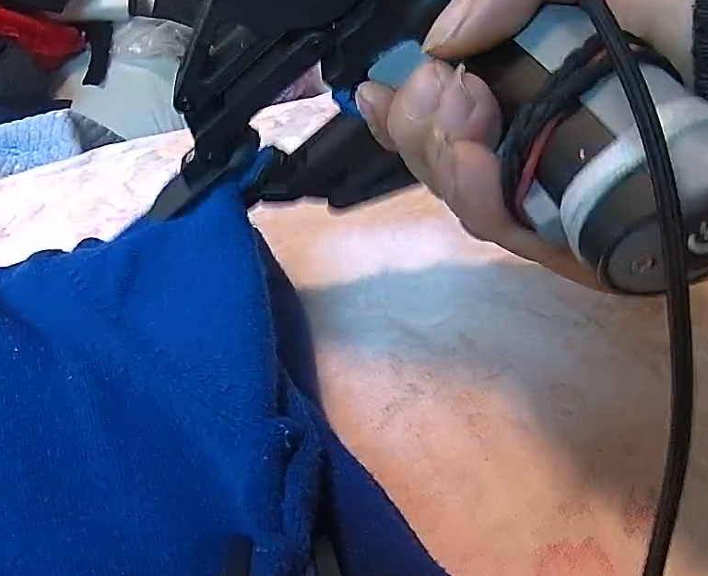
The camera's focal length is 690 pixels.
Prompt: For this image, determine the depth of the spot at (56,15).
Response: 1549 millimeters

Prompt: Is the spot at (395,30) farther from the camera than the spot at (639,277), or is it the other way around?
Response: the spot at (395,30)

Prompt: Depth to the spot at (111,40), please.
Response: 1669 millimeters

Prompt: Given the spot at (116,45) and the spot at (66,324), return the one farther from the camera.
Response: the spot at (116,45)

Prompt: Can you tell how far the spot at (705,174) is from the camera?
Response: 118 millimeters

